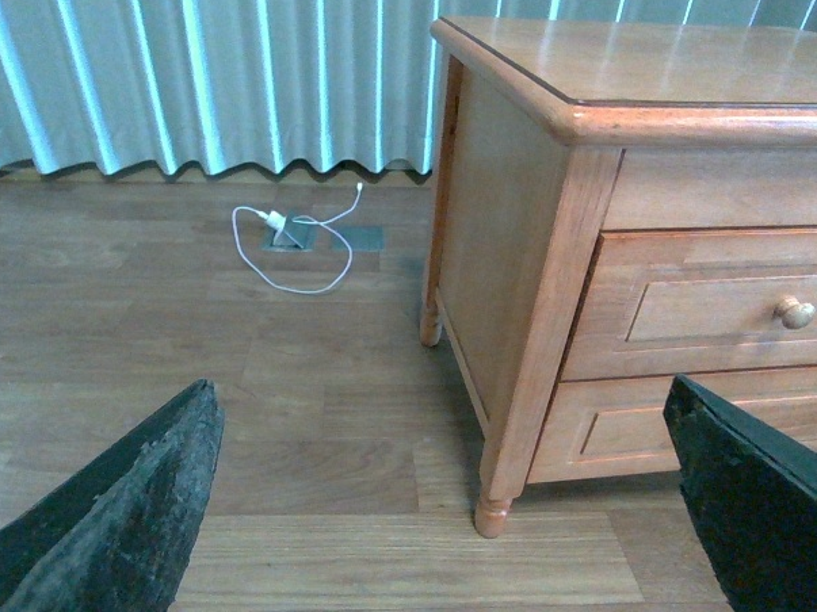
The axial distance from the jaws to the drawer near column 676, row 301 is 0.306 metres.
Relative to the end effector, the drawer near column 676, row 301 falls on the right.
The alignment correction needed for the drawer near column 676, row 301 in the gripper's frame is 0.235 metres right and 0.159 metres down.
